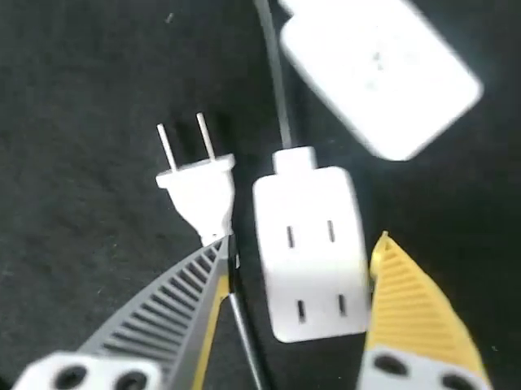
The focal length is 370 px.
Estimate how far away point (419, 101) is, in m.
0.108
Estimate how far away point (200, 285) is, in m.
0.101
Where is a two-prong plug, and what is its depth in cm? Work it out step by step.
Location: (200, 191)
Edge pixels: (169, 197), (225, 155)
Span in pixels = √((225 − 169)² + (197 − 155)²) = 70 px
Physical span ≈ 2.3 cm
Distance from the camera = focal length × physical span / span in pixels = 370 × 2.3 / 70 = 12.2 cm
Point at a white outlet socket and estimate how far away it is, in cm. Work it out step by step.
Location: (309, 268)
Edge pixels: (296, 148), (326, 337)
Span in pixels = √((326 − 296)² + (337 − 148)²) = 191 px
Physical span ≈ 5.7 cm
Distance from the camera = focal length × physical span / span in pixels = 370 × 5.7 / 191 = 11.0 cm
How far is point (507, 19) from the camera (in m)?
0.119
